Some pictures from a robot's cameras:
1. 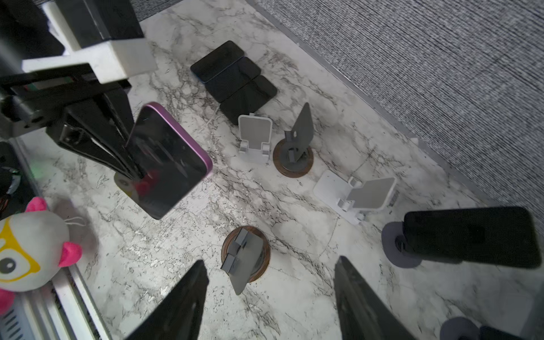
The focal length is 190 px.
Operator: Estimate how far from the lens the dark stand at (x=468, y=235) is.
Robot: 271 mm.
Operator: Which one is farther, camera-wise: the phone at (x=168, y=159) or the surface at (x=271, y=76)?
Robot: The surface at (x=271, y=76).
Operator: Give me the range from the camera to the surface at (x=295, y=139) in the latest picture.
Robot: 373 mm.
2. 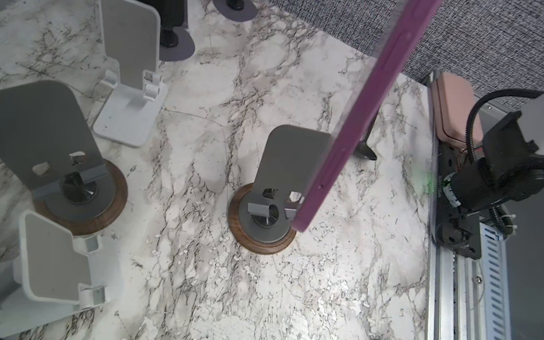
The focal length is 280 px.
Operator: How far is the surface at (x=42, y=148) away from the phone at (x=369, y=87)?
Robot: 257 mm.
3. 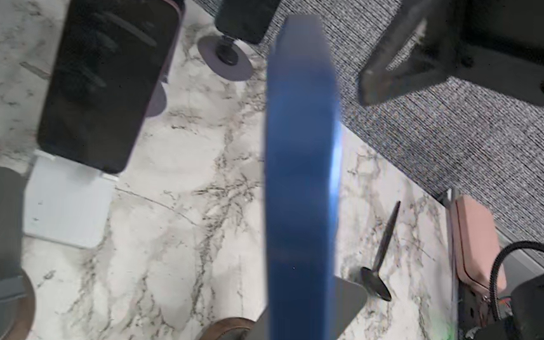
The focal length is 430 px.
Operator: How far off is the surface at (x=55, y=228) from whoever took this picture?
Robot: 355 mm.
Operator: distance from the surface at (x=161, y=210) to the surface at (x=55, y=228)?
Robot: 98 mm.
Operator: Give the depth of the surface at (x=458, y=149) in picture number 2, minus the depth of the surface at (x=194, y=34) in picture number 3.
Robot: -82 mm.
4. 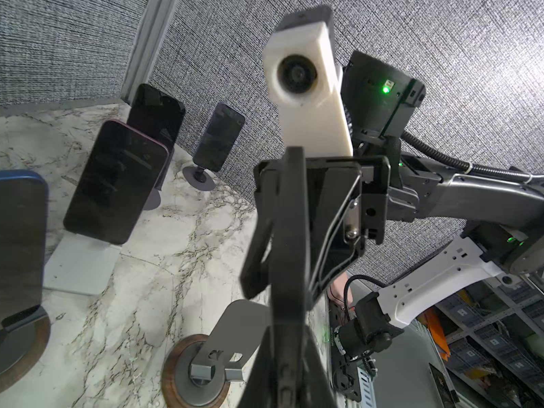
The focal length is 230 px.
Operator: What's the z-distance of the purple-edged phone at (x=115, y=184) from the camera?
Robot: 292 mm.
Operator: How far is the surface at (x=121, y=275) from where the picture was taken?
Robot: 336 mm.
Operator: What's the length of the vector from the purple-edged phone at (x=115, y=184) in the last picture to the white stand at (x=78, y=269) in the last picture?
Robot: 116 mm.
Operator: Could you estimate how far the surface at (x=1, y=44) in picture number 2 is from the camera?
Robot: 363 mm.
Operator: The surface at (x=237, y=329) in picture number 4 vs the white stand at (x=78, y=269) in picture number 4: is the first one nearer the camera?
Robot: Yes.
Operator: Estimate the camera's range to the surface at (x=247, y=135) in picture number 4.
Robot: 678 mm.
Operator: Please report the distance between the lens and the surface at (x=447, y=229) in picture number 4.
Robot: 694 mm.
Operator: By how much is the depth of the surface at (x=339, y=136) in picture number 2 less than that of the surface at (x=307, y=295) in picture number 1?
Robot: 244 mm.
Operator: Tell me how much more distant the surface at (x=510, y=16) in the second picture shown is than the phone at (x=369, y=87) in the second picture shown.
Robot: 483 mm.
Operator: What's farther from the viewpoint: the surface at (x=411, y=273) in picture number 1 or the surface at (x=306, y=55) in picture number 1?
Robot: The surface at (x=306, y=55) in picture number 1.
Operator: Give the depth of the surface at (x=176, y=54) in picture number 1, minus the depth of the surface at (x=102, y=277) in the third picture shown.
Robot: 181 mm.
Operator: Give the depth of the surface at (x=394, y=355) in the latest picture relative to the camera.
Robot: 627 mm.
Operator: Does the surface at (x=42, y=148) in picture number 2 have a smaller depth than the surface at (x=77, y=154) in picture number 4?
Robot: Yes.
